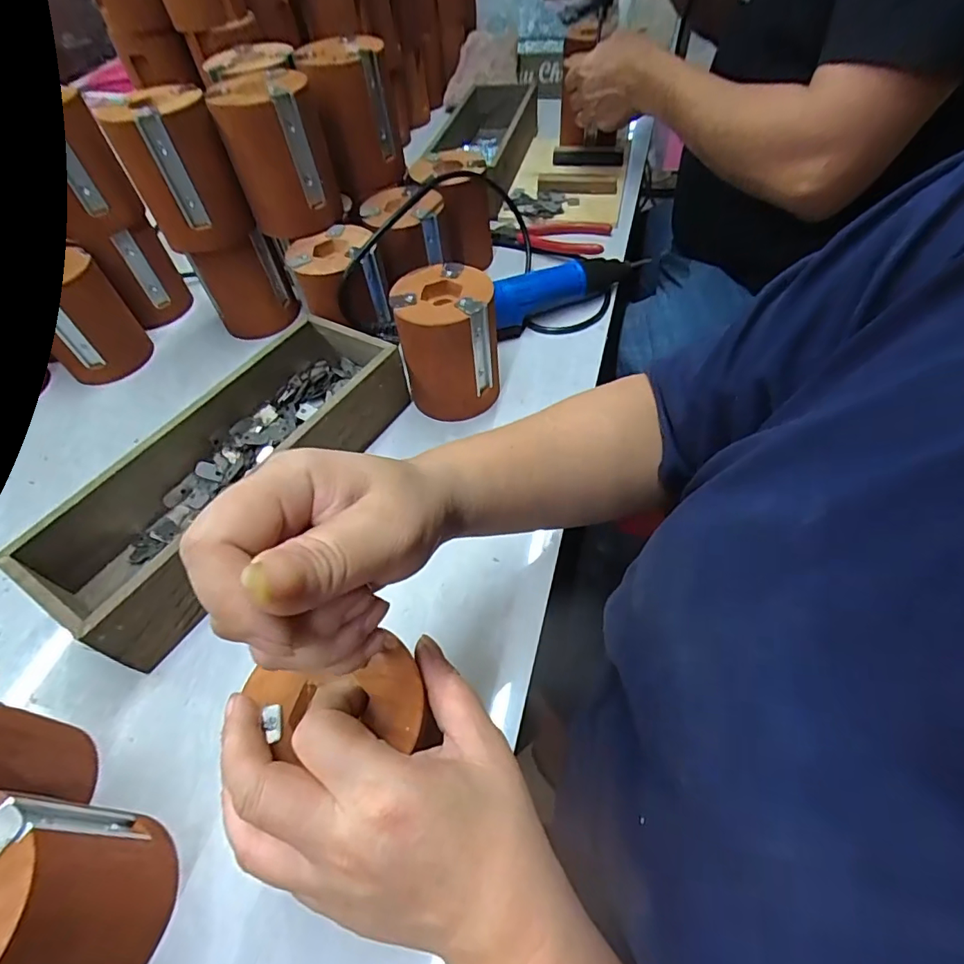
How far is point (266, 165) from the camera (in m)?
0.403
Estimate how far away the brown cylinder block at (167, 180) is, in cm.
43.0
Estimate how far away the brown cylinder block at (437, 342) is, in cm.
42.7
